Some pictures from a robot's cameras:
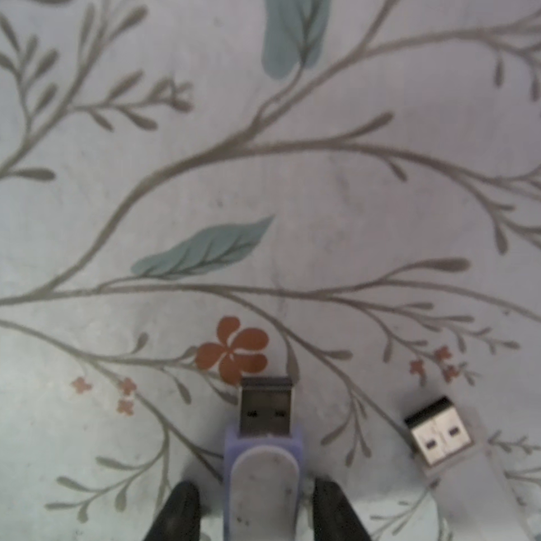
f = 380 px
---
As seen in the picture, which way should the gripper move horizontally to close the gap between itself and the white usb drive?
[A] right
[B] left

A

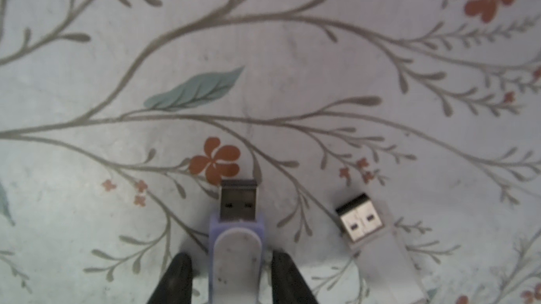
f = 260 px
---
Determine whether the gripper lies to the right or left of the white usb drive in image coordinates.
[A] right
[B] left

B

